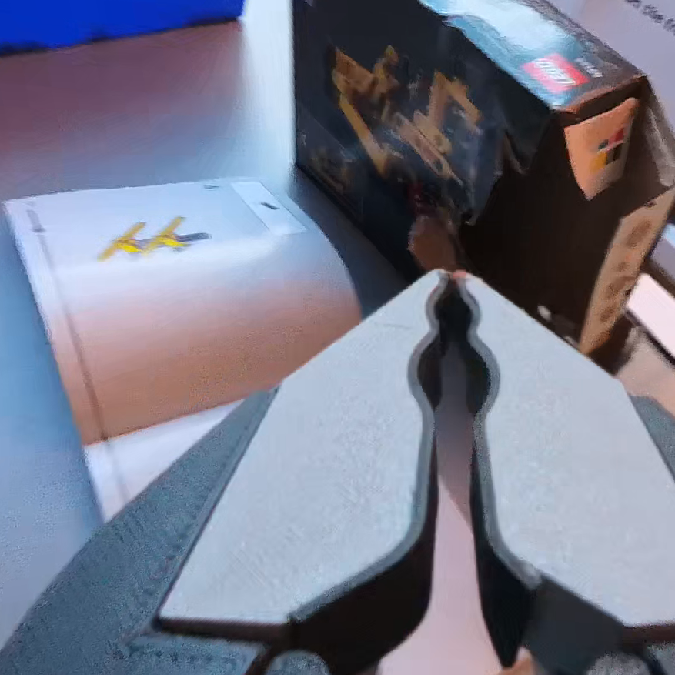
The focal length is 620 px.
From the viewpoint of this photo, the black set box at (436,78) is 0.203 m away.
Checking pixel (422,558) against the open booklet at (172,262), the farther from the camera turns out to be the open booklet at (172,262).
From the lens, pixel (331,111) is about 0.273 m away.
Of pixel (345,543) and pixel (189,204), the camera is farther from pixel (189,204).
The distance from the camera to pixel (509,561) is 0.068 m.
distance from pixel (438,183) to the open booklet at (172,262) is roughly 0.099 m
